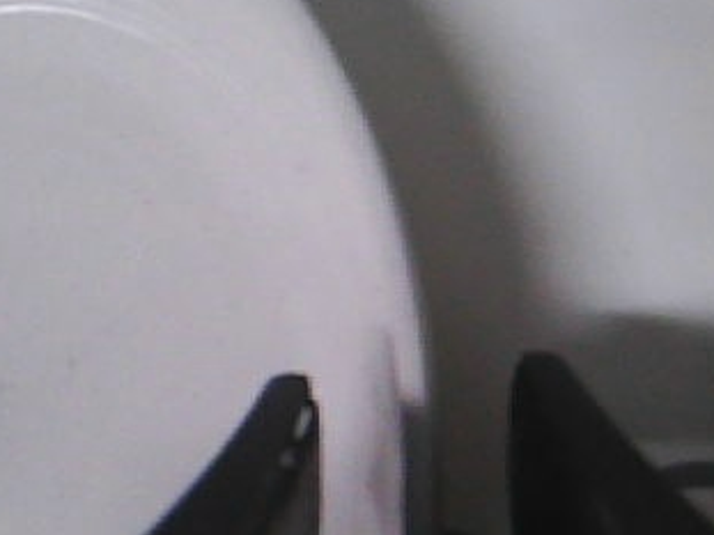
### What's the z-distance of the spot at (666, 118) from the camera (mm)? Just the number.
134

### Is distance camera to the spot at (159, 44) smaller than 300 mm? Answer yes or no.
yes

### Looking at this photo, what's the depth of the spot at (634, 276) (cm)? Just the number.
13

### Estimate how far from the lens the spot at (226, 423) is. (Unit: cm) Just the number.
15

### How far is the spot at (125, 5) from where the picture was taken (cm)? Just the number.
17

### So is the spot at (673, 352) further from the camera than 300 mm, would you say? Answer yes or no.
no

